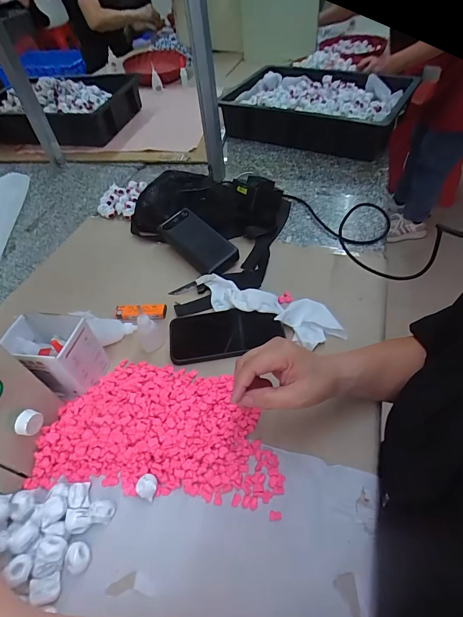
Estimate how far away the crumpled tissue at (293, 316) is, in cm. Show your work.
Edges: (196, 279), (345, 339)
Actual size: about 24.1 cm
Size in pixels = sqrt((345 - 196)^2 + (339 - 279)^2) = 161 px
Focal length: about 340 px
Distance = focal length * actual size / size in pixels = 340 * 24.1 / 161 = 50.9 cm
